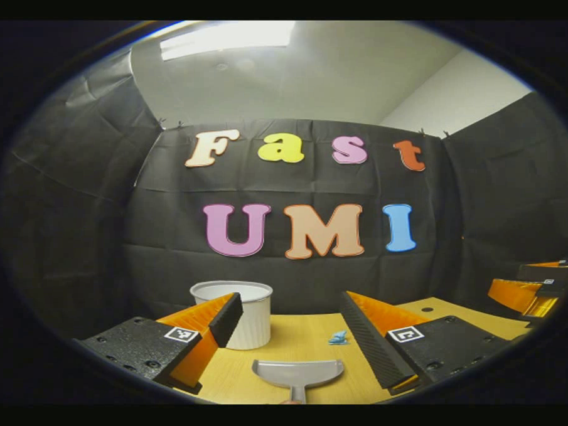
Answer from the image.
nearer the camera? the spot at (x=249, y=194) or the spot at (x=405, y=333)
Answer: The spot at (x=405, y=333) is closer to the camera.
Between the spot at (x=127, y=256) and the spot at (x=249, y=194), how far is it?
Answer: My estimate is 694mm.
Distance of the spot at (x=127, y=256) from the lens?
Answer: Roughly 705mm from the viewpoint.
